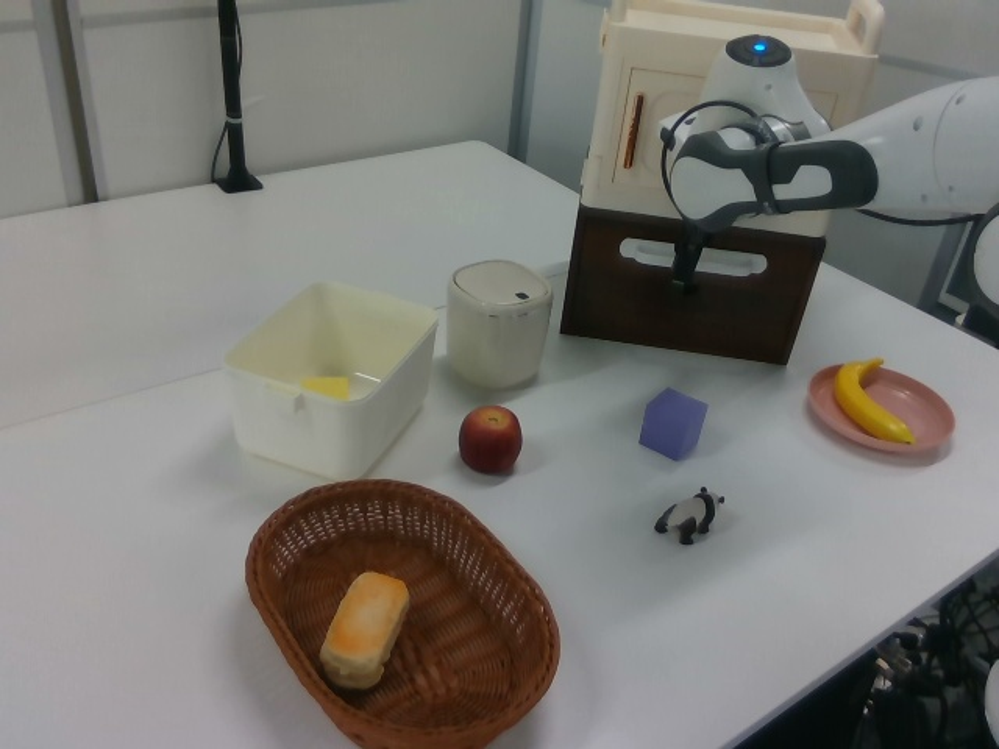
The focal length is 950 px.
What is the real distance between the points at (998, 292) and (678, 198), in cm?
39.4
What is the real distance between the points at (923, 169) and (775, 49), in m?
0.283
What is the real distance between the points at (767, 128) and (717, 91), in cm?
7.9
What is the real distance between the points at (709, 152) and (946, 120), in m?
0.243
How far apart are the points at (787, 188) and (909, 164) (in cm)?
11.4
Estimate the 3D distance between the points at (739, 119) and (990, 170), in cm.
34.1
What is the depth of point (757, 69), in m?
0.978
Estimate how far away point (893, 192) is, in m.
0.809
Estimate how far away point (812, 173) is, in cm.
84.5
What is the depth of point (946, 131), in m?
0.755
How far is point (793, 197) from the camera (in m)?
0.874
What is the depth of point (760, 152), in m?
0.895
